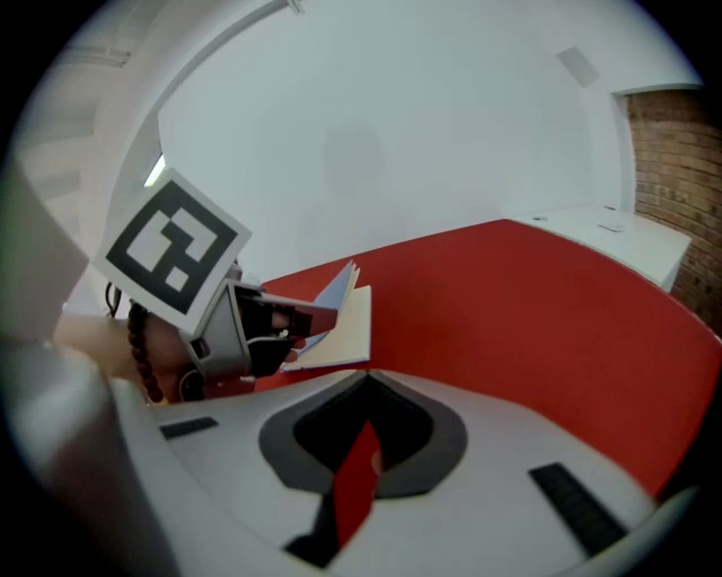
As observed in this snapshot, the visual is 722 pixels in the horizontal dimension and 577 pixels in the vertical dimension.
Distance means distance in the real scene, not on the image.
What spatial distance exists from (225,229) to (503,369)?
27.3 centimetres

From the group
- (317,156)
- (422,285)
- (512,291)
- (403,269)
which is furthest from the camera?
(317,156)

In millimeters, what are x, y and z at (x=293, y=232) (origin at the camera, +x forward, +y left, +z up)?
(685, 306, 235)

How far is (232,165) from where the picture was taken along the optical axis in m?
0.544

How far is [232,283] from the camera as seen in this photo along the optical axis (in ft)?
0.264

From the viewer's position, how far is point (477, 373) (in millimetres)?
158

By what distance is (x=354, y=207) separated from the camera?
62.5 cm

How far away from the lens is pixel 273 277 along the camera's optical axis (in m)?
0.800

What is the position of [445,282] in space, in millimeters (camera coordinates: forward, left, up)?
(331, -164, 10)

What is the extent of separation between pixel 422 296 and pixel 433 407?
0.269 metres

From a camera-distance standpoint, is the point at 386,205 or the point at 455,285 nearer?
the point at 455,285

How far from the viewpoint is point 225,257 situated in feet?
0.244

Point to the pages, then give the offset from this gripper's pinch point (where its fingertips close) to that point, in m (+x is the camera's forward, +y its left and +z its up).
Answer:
(344, 329), offset (0.186, 0.029, -0.022)

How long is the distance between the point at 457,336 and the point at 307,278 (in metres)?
0.550

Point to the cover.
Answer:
[334, 289]

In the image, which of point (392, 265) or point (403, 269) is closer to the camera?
point (403, 269)

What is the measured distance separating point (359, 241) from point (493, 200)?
1.918ft

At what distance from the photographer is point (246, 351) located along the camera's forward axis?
3.24 inches

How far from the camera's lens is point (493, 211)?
0.571 m
